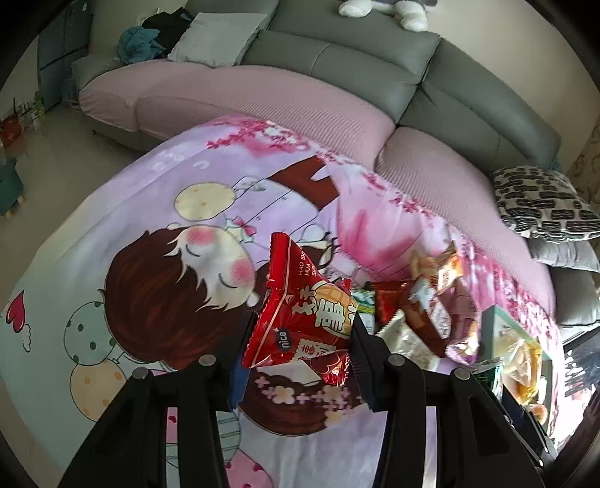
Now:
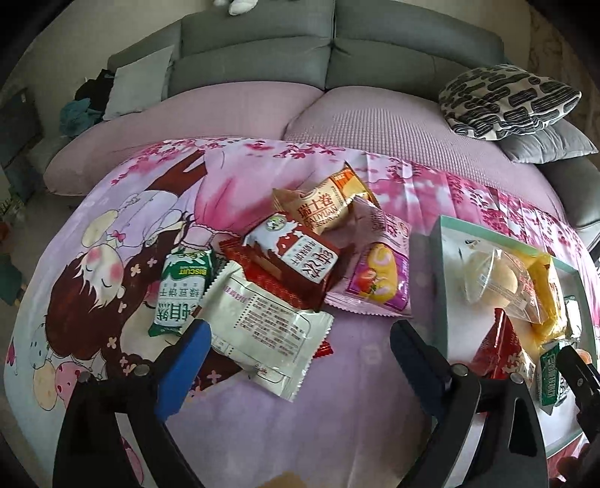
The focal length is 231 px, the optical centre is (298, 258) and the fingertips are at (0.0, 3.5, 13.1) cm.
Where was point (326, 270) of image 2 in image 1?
[448, 331]
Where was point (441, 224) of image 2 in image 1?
[495, 312]
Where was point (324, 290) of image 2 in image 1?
[445, 344]
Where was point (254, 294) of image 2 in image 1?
[414, 341]
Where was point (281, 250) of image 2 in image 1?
[430, 311]
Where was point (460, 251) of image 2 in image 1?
[500, 333]
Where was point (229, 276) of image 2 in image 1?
[399, 323]
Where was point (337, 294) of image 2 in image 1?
[451, 348]
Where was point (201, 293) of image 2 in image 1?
[374, 331]
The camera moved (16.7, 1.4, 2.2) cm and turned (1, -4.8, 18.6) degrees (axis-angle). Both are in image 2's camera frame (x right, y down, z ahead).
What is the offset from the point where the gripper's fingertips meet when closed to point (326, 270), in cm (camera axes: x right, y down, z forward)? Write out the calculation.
Same point in image 1: (448, 331)
Lens distortion: too large to triangulate
Depth by eye ≈ 15.6 cm
Right of the camera = (x − centre x) × depth ÷ focal length = (326 − 298) × 15.6 ÷ 231 = 1.9 cm
Down from the camera = (y − centre y) × depth ÷ focal length = (270 − 258) × 15.6 ÷ 231 = 0.8 cm
Offset = (right, down, depth) − fingertips = (1.9, 0.8, 15.6) − (0.0, 3.5, 13.1) = (1.9, -2.7, 2.5) cm
If I closed now, would that point be between the fingertips? no
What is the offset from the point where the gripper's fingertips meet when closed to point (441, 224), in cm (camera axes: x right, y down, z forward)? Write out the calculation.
Same point in image 1: (495, 312)
Lens distortion: too large to triangulate
Depth by eye ≈ 19.2 cm
Right of the camera ≈ 13.9 cm
Down from the camera ≈ -3.3 cm
Offset = (right, down, depth) − fingertips = (13.9, -3.3, 19.2) − (0.0, 3.5, 13.1) = (13.9, -6.8, 6.1) cm
If I closed now, would that point be between the fingertips? no
